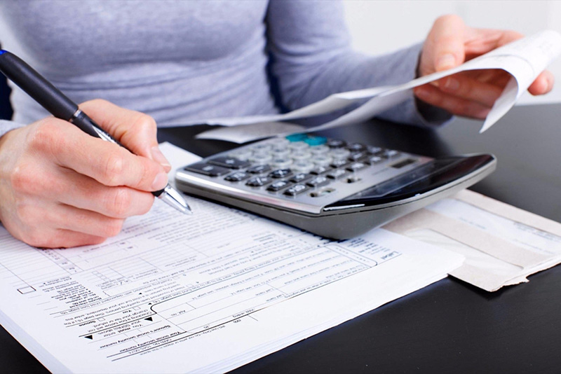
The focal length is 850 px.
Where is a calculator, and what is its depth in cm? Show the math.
Pixel: (329, 181)
Edges: (175, 181), (489, 173)
Span in pixels = √((489 − 175)² + (181 − 173)²) = 314 px
True span ≈ 17.2 cm
Distance from the camera = focal length × true span / span in pixels = 850 × 17.2 / 314 = 46.6 cm
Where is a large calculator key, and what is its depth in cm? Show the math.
Pixel: (207, 169)
Edges: (185, 167), (231, 171)
Span in pixels = √((231 − 185)² + (171 − 167)²) = 46 px
True span ≈ 2.6 cm
Distance from the camera = focal length × true span / span in pixels = 850 × 2.6 / 46 = 48.0 cm
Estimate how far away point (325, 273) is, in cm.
39.5
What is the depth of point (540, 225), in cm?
43.7
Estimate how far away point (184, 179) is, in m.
0.480
